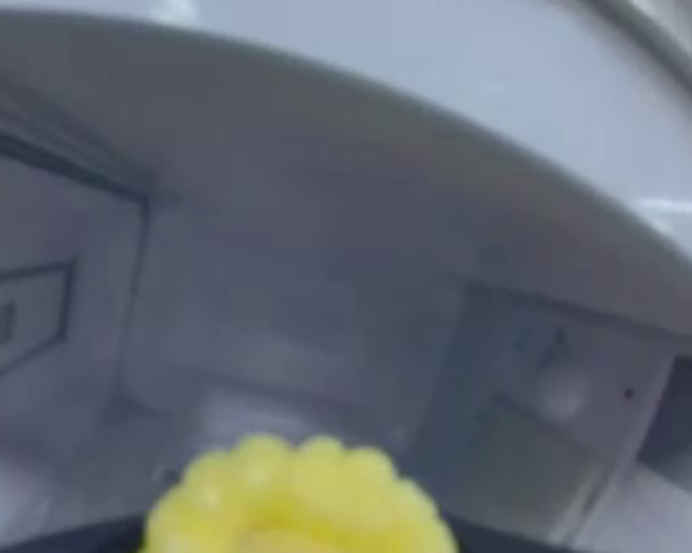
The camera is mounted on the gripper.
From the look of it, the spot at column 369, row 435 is 34cm from the camera.
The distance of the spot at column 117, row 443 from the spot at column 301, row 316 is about 17cm.
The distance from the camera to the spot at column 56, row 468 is 15cm.
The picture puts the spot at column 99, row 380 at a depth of 23cm.
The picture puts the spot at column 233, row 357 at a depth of 30cm.
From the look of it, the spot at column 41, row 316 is 16cm from the camera.
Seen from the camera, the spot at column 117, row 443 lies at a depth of 20cm.
